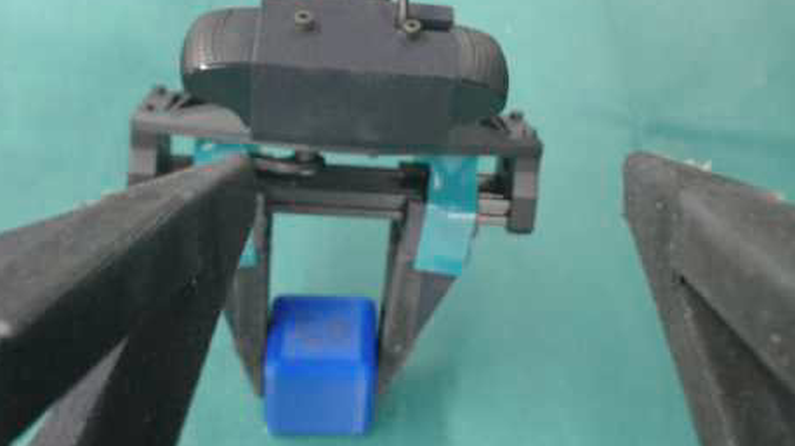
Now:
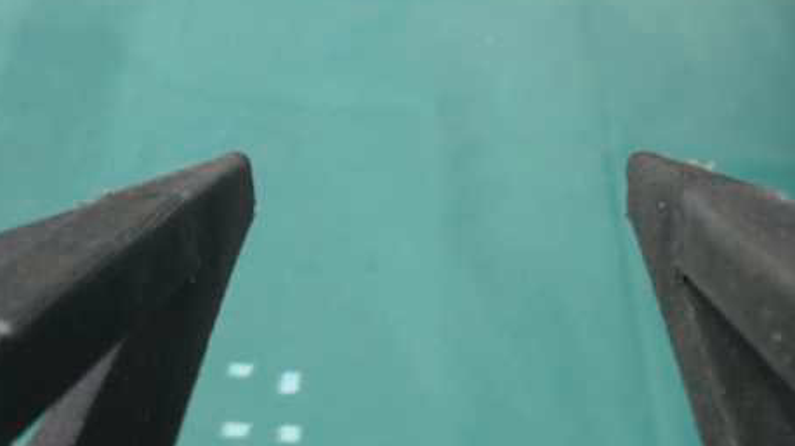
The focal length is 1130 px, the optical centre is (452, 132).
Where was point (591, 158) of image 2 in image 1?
[617, 140]
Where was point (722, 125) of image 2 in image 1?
[750, 101]
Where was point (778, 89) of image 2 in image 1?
out of view
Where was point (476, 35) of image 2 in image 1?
[495, 25]
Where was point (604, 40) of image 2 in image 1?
[625, 23]
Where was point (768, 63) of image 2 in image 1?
[793, 37]
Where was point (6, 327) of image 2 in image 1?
on the gripper
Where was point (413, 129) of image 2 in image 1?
hidden
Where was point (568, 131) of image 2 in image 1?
[592, 114]
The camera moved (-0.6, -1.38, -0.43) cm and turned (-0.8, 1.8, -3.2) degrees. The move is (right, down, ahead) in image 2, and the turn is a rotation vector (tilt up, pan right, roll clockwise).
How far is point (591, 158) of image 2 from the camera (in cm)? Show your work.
Match in image 1: (617, 140)
Lens distortion: small
Without the rotation = (617, 140) rotated by (0.8, -1.8, 3.2) degrees = (581, 132)
Disparity in y = 132 - 158 = -26 px
Pixels from centre = 132 - 132 = 0 px
Depth = (focal length · move down - pixels from centre · move ahead) / disparity = (1130 · (-1.38) - 0 · (-0.43)) / (-26) = (-1559.4 - 0) / (-26) = -1559.4 / (-26) = 60.0 cm
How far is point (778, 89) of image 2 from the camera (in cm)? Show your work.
Match in image 1: out of view, so can't triangulate
Depth ≈ 66.6 cm
